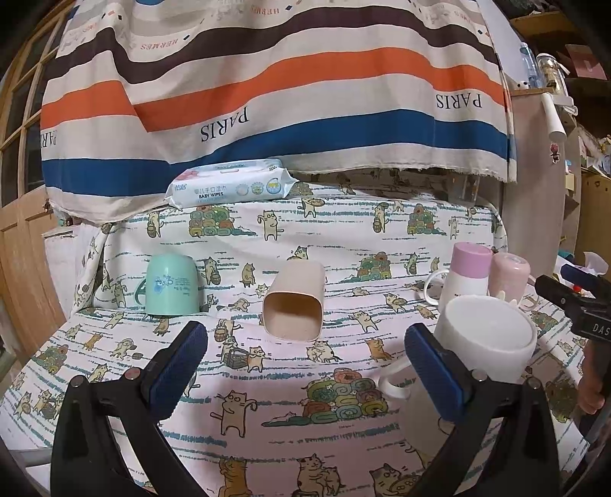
Relative to the camera, is the surface at (242, 72) farther off than the surface at (440, 238)? nope
What's the camera depth reading for the surface at (388, 150) in cm? Digits only. 37.1
What's the depth of the surface at (251, 388) in this frame in cm? Digits only. 19.6
Tell me the distance from the camera to the surface at (258, 73). Report lengths in cm. Digits only. 35.2
